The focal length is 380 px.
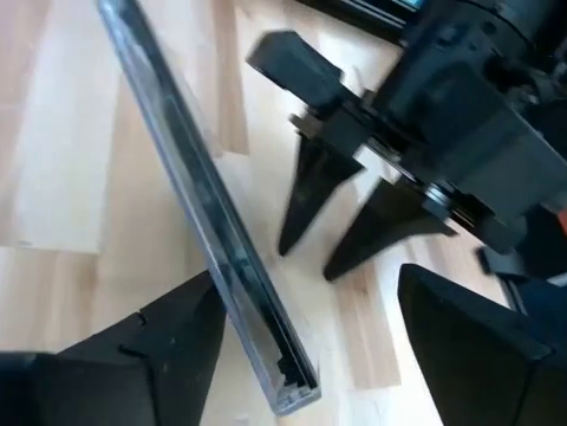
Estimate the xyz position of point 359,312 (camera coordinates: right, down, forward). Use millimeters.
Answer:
(49, 64, 244)

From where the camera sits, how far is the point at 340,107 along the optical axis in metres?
0.18

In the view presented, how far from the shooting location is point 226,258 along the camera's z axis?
0.300ft

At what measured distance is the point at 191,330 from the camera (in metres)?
0.08

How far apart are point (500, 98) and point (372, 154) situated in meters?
0.19

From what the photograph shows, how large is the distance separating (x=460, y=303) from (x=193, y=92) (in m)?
0.24

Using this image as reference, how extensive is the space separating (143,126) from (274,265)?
0.12 meters

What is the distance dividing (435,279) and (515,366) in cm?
3.3

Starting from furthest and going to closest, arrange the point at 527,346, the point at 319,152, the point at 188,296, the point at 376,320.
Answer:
1. the point at 376,320
2. the point at 319,152
3. the point at 188,296
4. the point at 527,346

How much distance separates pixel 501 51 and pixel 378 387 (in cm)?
18.9

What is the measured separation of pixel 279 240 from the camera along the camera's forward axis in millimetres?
224

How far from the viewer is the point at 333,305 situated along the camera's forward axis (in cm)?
23.6

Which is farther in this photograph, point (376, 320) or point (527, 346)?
point (376, 320)

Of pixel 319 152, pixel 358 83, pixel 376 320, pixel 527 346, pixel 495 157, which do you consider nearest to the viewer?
pixel 527 346

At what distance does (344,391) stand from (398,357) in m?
0.05

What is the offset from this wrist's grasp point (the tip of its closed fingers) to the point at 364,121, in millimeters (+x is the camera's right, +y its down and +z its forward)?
(29, -64, 73)

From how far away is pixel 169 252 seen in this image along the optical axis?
20.3cm

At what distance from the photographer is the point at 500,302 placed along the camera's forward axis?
1.043ft

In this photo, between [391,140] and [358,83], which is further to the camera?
[358,83]

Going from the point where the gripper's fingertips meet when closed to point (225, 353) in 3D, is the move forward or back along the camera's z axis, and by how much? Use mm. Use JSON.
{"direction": "forward", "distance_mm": 80}

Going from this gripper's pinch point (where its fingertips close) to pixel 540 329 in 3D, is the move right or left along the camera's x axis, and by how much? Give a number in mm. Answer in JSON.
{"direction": "right", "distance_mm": 36}

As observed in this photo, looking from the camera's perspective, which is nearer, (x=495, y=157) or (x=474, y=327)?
(x=474, y=327)

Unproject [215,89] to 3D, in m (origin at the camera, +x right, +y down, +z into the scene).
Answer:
(-0.050, -0.090, 0.279)

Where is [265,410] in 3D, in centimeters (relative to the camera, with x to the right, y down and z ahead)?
(-0.9, 9.6, 18.6)

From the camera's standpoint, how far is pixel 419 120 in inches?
7.12

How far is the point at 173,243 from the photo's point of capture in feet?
0.68

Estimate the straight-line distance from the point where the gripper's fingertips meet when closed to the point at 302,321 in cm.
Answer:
11.9
